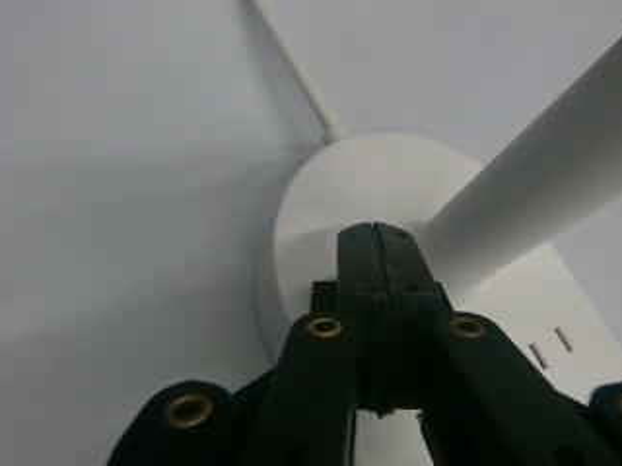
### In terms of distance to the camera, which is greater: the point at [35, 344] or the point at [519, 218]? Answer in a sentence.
Of the point at [35, 344] and the point at [519, 218], the camera is farther from the point at [35, 344].

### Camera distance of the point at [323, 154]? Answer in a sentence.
The point at [323, 154] has a depth from the camera of 13.3 cm.

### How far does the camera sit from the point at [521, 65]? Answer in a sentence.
The camera is separated from the point at [521, 65] by 24.8 cm.

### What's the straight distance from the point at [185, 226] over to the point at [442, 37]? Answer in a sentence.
The point at [442, 37] lies at a distance from the point at [185, 226] of about 18.6 cm.

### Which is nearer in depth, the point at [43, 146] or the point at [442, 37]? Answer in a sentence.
Of the point at [43, 146] and the point at [442, 37], the camera is closer to the point at [43, 146].

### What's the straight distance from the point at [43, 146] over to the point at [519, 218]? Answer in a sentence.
Between the point at [43, 146] and the point at [519, 218], the distance is 14.5 cm.

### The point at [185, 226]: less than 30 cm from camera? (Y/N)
Y

